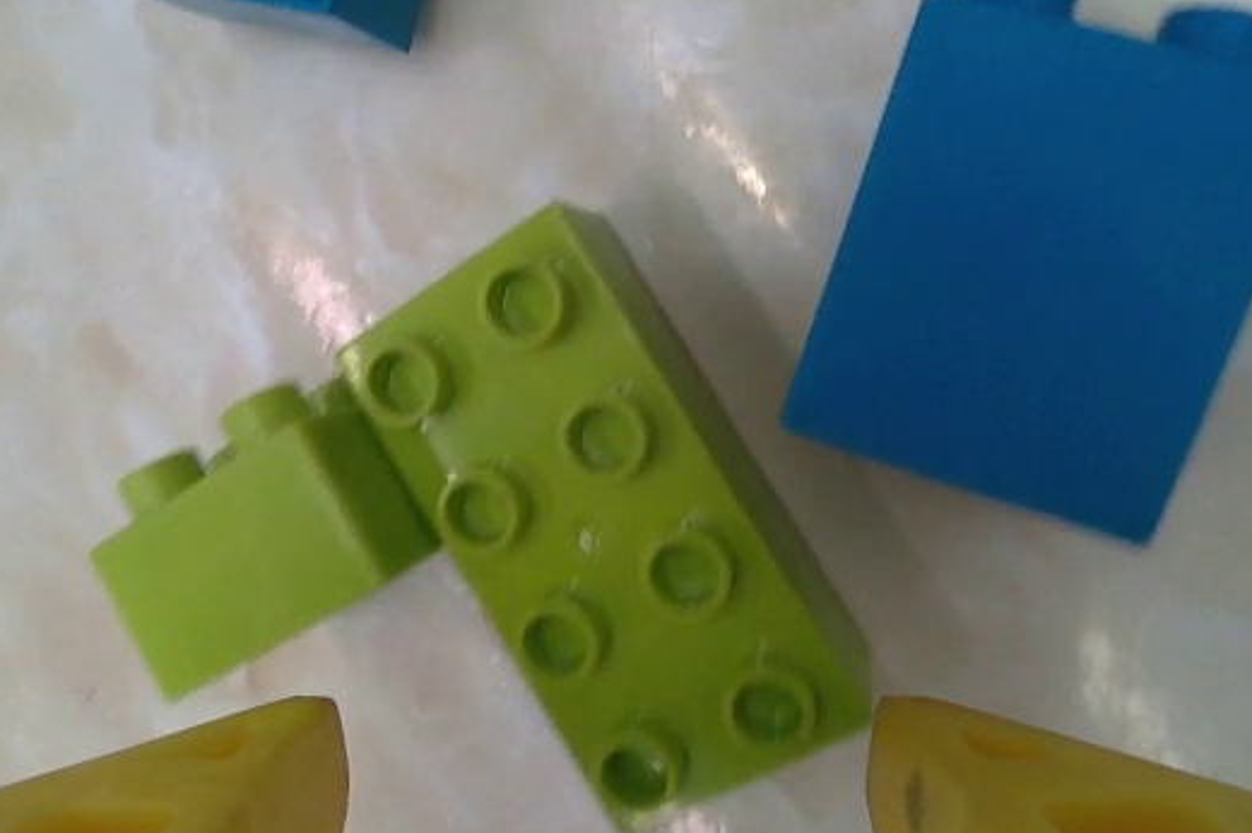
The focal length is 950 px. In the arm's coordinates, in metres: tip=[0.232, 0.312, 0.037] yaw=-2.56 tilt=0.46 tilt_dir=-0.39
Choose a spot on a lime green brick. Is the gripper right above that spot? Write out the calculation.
Lime green brick: at (684, 641)
Spot straight below the gripper: (620, 725)
Error right in the image ≈ 0.006 m
Error up in the image ≈ 0.009 m
Image right, in the arm's axes = (cos(yaw), sin(yaw)) = (cos(-2.56), sin(-2.56)) = (-0.836, -0.549)
Image up, in the arm's axes = (-sin(yaw), cos(yaw)) = (0.549, -0.836)
Move = error right × image right + error up × image up = 0.006 × (-0.836, -0.549) + 0.009 × (0.549, -0.836) = (0.000, -0.011) m
Target = tip + move = (0.232, 0.312) + (0.000, -0.011) = (0.232, 0.301) m
Length of the move = √(0.000² + (-0.011)²) = 0.011 m
Lined up (within 0.02 m)? 0.011 < 0.02, so yes
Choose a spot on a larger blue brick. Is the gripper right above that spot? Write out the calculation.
Larger blue brick: at (1079, 186)
Spot straight below the gripper: (620, 725)
Error right in the image ≈ 0.039 m
Error up in the image ≈ 0.052 m
Image right, in the arm's axes = (cos(yaw), sin(yaw)) = (cos(-2.56), sin(-2.56)) = (-0.836, -0.549)
Image up, in the arm's axes = (-sin(yaw), cos(yaw)) = (0.549, -0.836)
Move = error right × image right + error up × image up = 0.039 × (-0.836, -0.549) + 0.052 × (0.549, -0.836) = (-0.004, -0.065) m
Target = tip + move = (0.232, 0.312) + (-0.004, -0.065) = (0.228, 0.247) m
Length of the move = √((-0.004)² + (-0.065)²) = 0.065 m
Lined up (within 0.02 m)? 0.065 ≥ 0.02, so no
